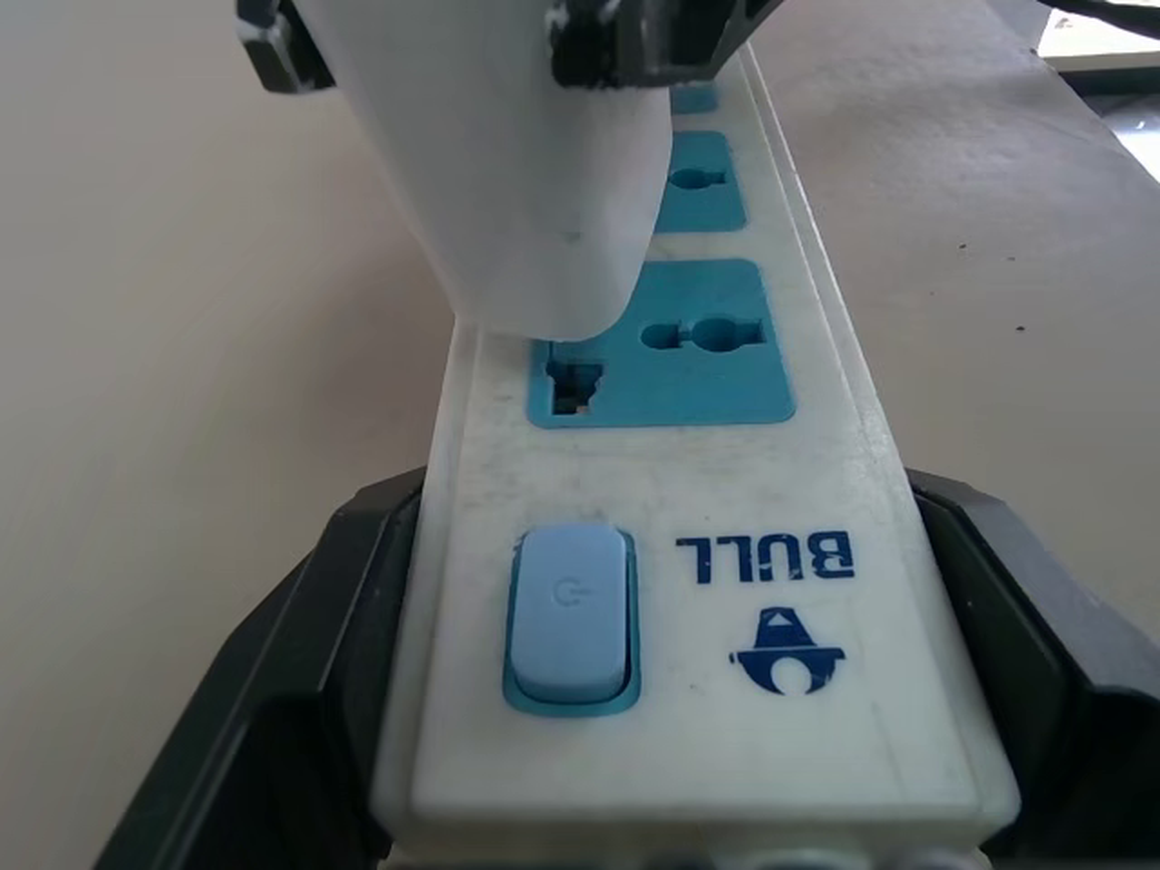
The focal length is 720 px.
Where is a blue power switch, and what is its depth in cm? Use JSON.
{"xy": [571, 615], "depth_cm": 6.8}
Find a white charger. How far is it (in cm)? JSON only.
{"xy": [517, 173], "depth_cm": 6.6}
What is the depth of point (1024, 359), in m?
0.143
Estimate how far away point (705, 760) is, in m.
0.064
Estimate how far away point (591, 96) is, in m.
0.064
